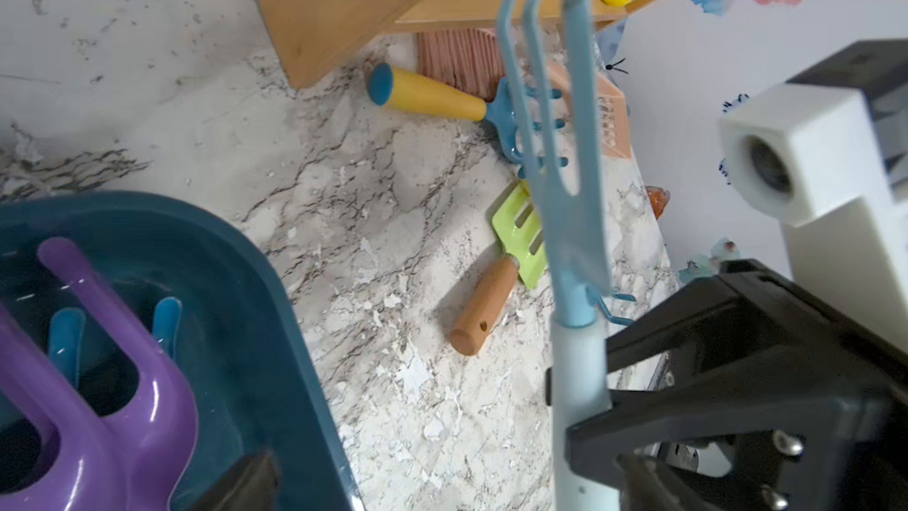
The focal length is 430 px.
The fingertips will meet the light blue fork at (586, 502) after a gripper-frame move of 4 cm right, 4 cm down and 2 cm forward.
Compared with the fingertips, the yellow handle at (399, 89) sits off to the side by 3 cm left.
Pointing the TCP at the yellow handle at (399, 89) means moving it in the image up.
Looking down the gripper's axis, the fingertips are behind the yellow handle at (399, 89) by 22 cm.
